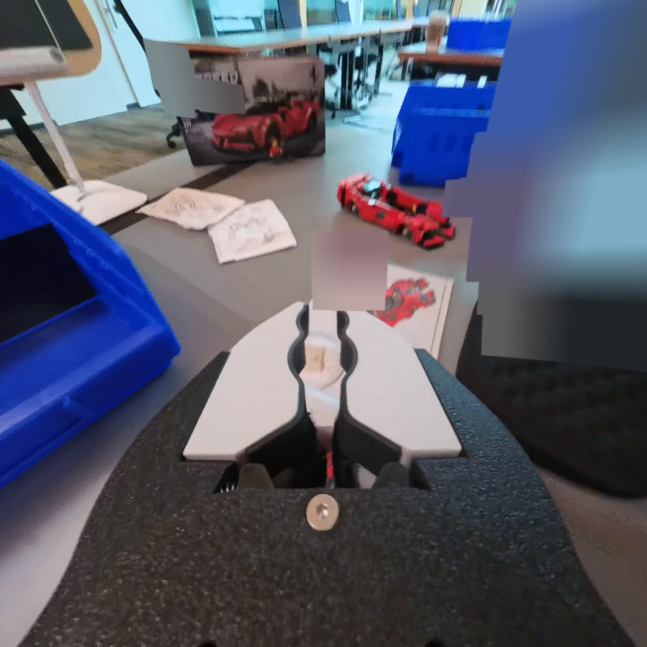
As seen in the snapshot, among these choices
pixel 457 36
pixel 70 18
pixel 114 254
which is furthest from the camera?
pixel 457 36

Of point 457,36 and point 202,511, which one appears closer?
point 202,511

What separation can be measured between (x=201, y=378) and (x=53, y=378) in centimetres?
21.6

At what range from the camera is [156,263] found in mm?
316

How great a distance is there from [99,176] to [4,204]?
108.54 inches

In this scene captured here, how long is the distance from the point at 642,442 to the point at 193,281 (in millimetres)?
376

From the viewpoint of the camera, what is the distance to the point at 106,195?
0.427 meters

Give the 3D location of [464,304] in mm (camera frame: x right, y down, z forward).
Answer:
(139, -18, 269)

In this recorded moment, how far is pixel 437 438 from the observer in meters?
0.066

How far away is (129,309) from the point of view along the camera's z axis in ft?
0.671

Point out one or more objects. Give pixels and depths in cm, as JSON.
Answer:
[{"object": "black mat", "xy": [560, 420], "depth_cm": 17.3}, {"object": "big blue bin", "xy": [70, 332], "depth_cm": 24.2}, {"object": "grey table", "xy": [227, 290], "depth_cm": 28.3}, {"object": "part-built red Lego car", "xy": [392, 210], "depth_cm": 34.5}, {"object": "printed car sheet", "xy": [409, 297], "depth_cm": 27.4}]

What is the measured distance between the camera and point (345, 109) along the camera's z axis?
3668 mm

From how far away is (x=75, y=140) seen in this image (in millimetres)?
2921

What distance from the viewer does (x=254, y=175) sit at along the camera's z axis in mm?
493

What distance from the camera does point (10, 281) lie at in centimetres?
21.7

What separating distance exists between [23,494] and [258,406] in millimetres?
197

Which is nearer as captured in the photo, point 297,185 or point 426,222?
point 426,222

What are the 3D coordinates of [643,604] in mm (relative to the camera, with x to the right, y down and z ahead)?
(153, 135, 130)
